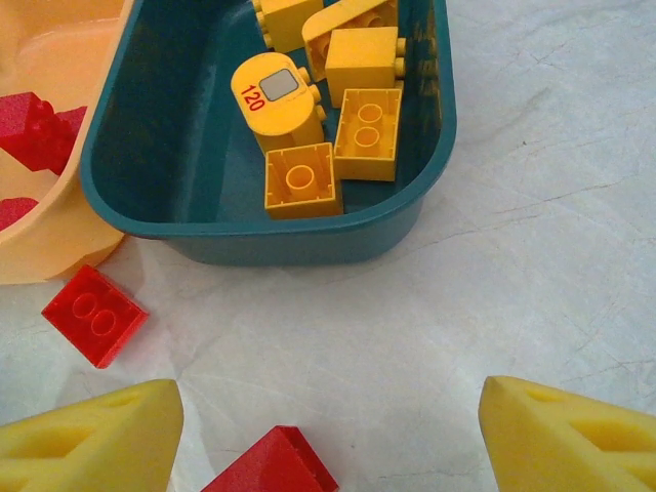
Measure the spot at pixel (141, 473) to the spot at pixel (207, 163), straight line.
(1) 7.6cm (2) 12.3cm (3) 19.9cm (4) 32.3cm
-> (3) 19.9cm
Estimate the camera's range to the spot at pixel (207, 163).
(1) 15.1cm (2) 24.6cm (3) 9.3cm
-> (2) 24.6cm
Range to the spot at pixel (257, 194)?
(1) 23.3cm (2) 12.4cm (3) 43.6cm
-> (1) 23.3cm
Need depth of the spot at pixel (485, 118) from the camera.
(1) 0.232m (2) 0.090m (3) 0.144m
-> (1) 0.232m
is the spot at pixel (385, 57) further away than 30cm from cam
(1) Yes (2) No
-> (2) No
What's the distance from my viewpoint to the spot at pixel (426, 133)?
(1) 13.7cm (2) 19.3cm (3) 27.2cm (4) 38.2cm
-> (2) 19.3cm
